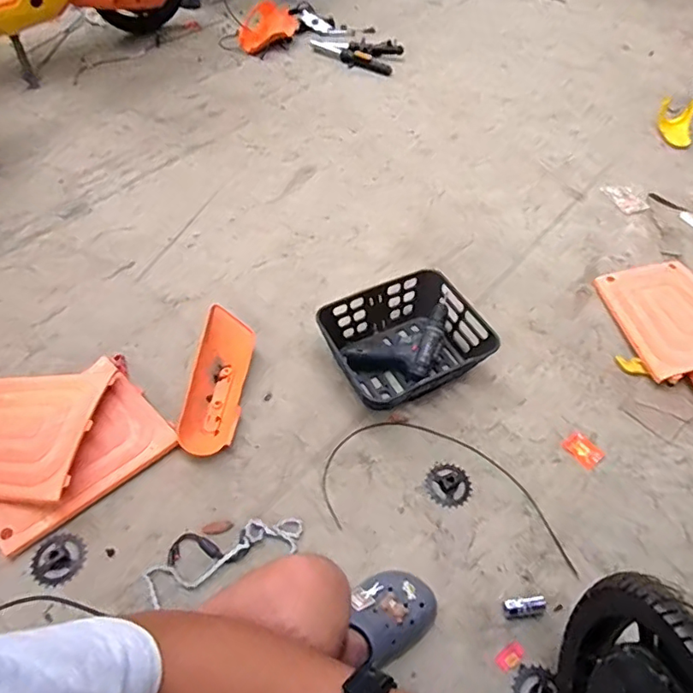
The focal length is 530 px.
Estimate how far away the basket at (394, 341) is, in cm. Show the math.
Edge pixels: (340, 370), (471, 304)
Actual size: about 31.7 cm
Size in pixels = sqrt((471 - 340)^2 + (370 - 304)^2) = 147 px
Distance from the camera = focal length * actual size / size in pixels = 530 * 31.7 / 147 = 114.3 cm
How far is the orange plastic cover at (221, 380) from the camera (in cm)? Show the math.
Edge pixels: (235, 316), (198, 457)
Actual size: about 30.2 cm
Size in pixels = sqrt((235 - 198)^2 + (457 - 316)^2) = 146 px
Distance from the camera = focal length * actual size / size in pixels = 530 * 30.2 / 146 = 109.6 cm
